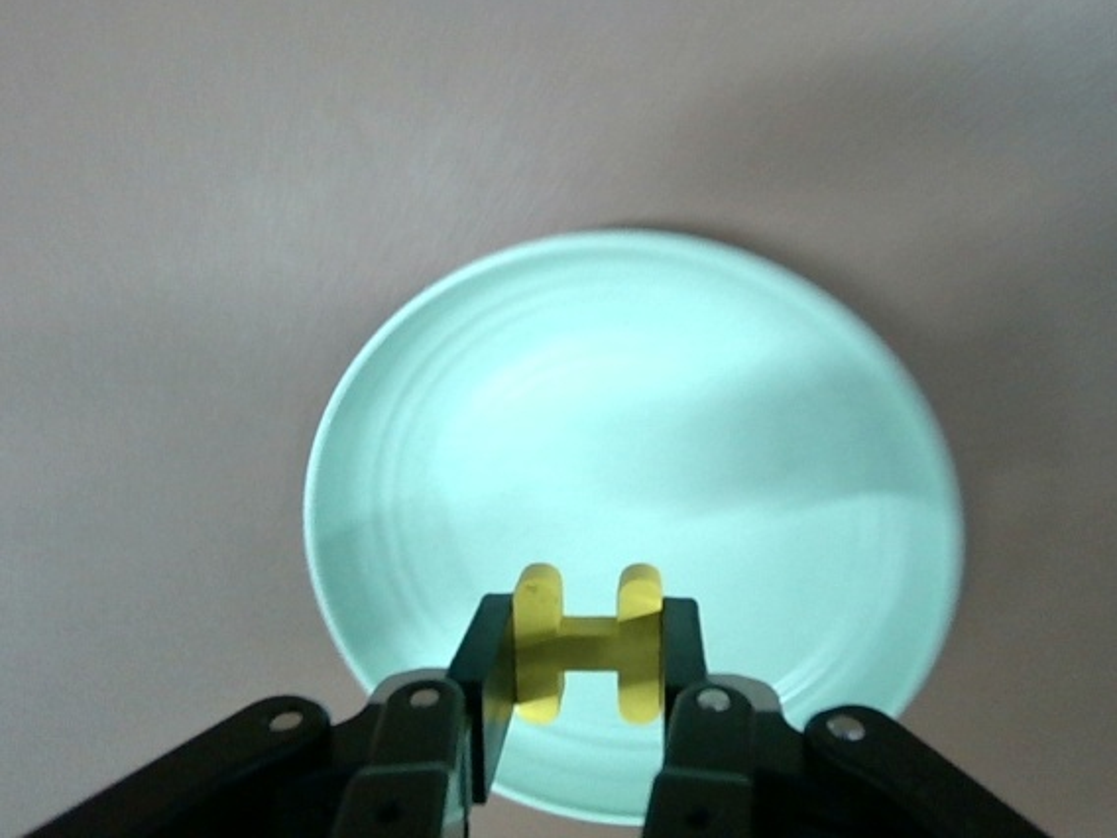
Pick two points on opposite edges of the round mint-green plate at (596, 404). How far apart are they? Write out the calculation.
True size ≈ 19.1 cm
Edges: (316, 442), (956, 498)
Apparent size = √((956 - 316)² + (498 - 442)²) = 642 px
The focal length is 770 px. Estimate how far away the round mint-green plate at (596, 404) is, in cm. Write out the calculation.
Depth = focal length × true size / apparent size = 770 × 19.1 / 642 = 22.9 cm
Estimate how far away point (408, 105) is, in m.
0.227
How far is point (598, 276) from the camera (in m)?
0.220
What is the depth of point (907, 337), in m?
0.232
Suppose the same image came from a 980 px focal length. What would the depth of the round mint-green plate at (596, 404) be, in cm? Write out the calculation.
Depth = focal length × true size / apparent size = 980 × 19.1 / 642 = 29.2 cm
